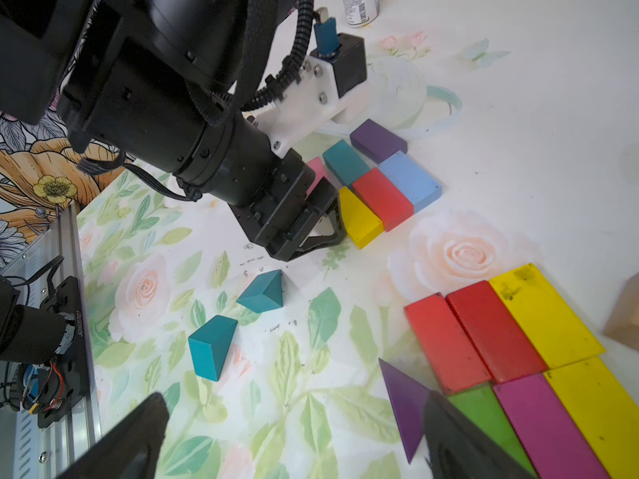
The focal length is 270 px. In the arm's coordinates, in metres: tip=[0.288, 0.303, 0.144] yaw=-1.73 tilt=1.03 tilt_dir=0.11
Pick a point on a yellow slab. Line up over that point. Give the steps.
Yellow slab: pixel (565, 343)
Where the gripper would land: (365, 409)
Error right in the image ≈ 0.127 m
Error up in the image ≈ 0.034 m
Image right, in the arm's axes = (cos(yaw), sin(yaw)) = (cos(-1.73), sin(-1.73)) = (-0.159, -0.987)
Image up, in the arm's axes = (-sin(yaw), cos(yaw)) = (0.987, -0.159)
Move = error right * image right + error up * image up = 0.127 * (-0.159, -0.987) + 0.034 * (0.987, -0.159) = (0.013, -0.131) m
Goal = tip + move = (0.288, 0.303) + (0.013, -0.131) = (0.301, 0.172) m
Length of the move = sqrt(0.013^2 + (-0.131)^2) = 0.132 m
Lined up before moving (within 0.02 m)? 0.132 >= 0.02, so no
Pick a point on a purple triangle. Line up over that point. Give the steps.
Purple triangle: pixel (408, 393)
Where the gripper would land: (365, 409)
Error right in the image ≈ 0.033 m
Error up in the image ≈ 0.008 m
Image right, in the arm's axes = (cos(yaw), sin(yaw)) = (cos(-1.73), sin(-1.73)) = (-0.159, -0.987)
Image up, in the arm's axes = (-sin(yaw), cos(yaw)) = (0.987, -0.159)
Move = error right * image right + error up * image up = 0.033 * (-0.159, -0.987) + 0.008 * (0.987, -0.159) = (0.003, -0.034) m
Goal = tip + move = (0.288, 0.303) + (0.003, -0.034) = (0.291, 0.269) m
Length of the move = sqrt(0.003^2 + (-0.034)^2) = 0.034 m
Lined up before moving (within 0.02 m)? 0.034 >= 0.02, so no
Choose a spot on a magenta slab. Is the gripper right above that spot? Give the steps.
Magenta slab: pixel (557, 448)
Where the gripper would land: (365, 409)
Error right in the image ≈ 0.105 m
Error up in the image ≈ -0.017 m
Image right, in the arm's axes = (cos(yaw), sin(yaw)) = (cos(-1.73), sin(-1.73)) = (-0.159, -0.987)
Image up, in the arm's axes = (-sin(yaw), cos(yaw)) = (0.987, -0.159)
Move = error right * image right + error up * image up = 0.105 * (-0.159, -0.987) + (-0.017) * (0.987, -0.159) = (-0.033, -0.101) m
Goal = tip + move = (0.288, 0.303) + (-0.033, -0.101) = (0.255, 0.202) m
Length of the move = sqrt((-0.033)^2 + (-0.101)^2) = 0.106 m
Lined up (within 0.02 m)? 0.106 >= 0.02, so no
